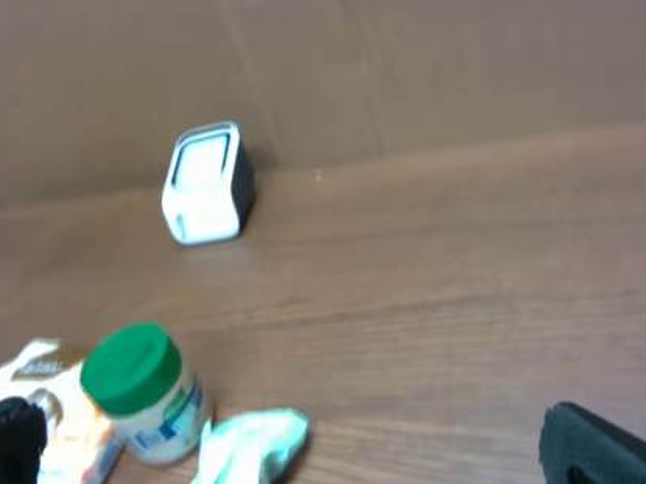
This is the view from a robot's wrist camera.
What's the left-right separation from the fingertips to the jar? 10.3 centimeters left
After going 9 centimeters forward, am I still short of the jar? yep
